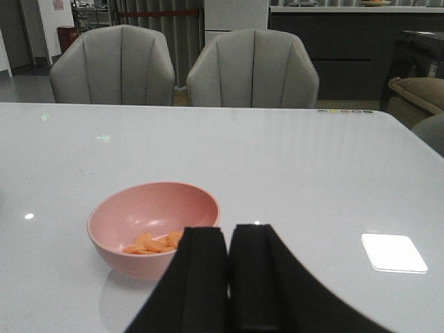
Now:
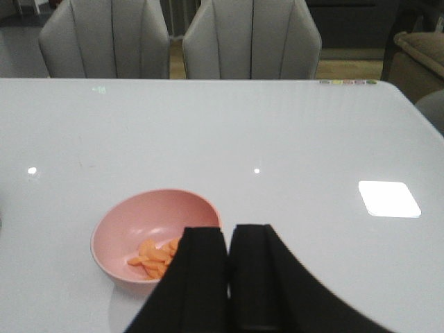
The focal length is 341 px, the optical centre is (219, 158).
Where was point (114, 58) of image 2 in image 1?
[121, 94]
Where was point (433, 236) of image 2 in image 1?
[438, 238]
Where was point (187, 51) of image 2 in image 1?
[191, 87]
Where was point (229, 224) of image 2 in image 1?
[229, 223]
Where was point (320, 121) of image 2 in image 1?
[320, 141]
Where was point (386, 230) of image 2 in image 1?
[389, 232]
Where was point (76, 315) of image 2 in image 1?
[65, 301]
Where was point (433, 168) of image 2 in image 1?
[434, 181]
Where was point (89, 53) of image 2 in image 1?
[97, 88]
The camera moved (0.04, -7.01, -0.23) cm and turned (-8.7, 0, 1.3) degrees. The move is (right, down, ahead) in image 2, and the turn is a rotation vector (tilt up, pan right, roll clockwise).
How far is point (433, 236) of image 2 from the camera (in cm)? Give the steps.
Match in image 1: (438, 238)
Lens distortion: small
With the camera's turn undone = (438, 238) rotated by (8.7, 0, -1.3) degrees = (434, 180)
Disparity in y = 180 - 236 = -56 px
Pixels from centre = 180 - 158 = 22 px
Depth = (focal length · move down - pixels from centre · move ahead) / disparity = (341 · (-7.01) - 22 · (-0.23)) / (-56) = (-2390.41 - (-5.06)) / (-56) = -2385.35 / (-56) = 42.6 cm
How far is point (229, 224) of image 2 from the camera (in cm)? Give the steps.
Match in image 1: (229, 223)
Lens distortion: small
With the camera's turn undone = (229, 223) rotated by (8.7, 0, -1.3) degrees = (230, 170)
Disparity in y = 170 - 224 = -54 px
Pixels from centre = 170 - 158 = 12 px
Depth = (focal length · move down - pixels from centre · move ahead) / disparity = (341 · (-7.01) - 12 · (-0.23)) / (-54) = (-2390.41 - (-2.76)) / (-54) = -2387.65 / (-54) = 44.2 cm
